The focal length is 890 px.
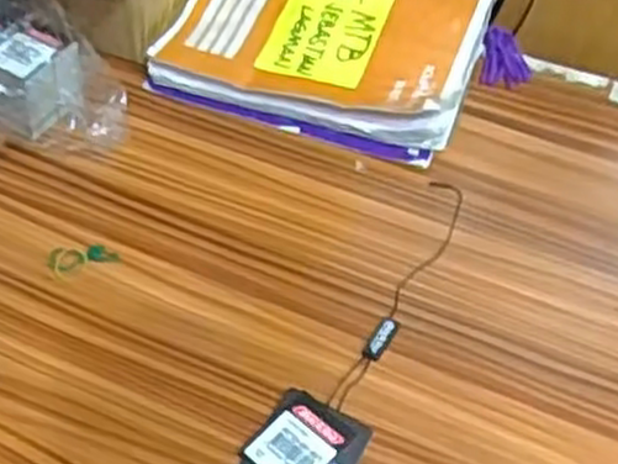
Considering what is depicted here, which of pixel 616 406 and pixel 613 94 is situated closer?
pixel 616 406

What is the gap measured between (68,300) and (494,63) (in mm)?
337

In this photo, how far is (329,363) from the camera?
48.7 centimetres

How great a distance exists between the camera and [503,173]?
1.927ft

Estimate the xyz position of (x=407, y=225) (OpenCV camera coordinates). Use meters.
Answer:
(0.057, -0.003, 0.556)

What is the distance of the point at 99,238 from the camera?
1.730ft

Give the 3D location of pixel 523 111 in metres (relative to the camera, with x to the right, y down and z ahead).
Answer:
(0.137, -0.078, 0.621)

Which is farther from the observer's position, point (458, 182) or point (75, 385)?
point (458, 182)

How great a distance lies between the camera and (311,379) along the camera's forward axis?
47.9 cm

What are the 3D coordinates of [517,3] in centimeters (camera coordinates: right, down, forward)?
(13.9, -15.7, 65.3)

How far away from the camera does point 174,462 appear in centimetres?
44.4

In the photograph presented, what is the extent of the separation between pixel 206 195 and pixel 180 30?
145mm

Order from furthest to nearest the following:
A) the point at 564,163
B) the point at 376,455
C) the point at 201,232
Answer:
the point at 564,163 > the point at 201,232 > the point at 376,455

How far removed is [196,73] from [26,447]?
0.287 m

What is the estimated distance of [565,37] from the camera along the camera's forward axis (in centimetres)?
66.9

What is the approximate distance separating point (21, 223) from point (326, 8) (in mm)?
272

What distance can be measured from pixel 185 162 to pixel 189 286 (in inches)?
3.83

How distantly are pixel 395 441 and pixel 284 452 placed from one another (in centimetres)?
5.7

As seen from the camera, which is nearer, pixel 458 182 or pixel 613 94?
pixel 458 182

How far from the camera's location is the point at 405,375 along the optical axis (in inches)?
19.11

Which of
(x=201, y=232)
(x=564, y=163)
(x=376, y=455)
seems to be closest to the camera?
(x=376, y=455)

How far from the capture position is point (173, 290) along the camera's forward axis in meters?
0.511

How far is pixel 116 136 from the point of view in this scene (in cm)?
57.5
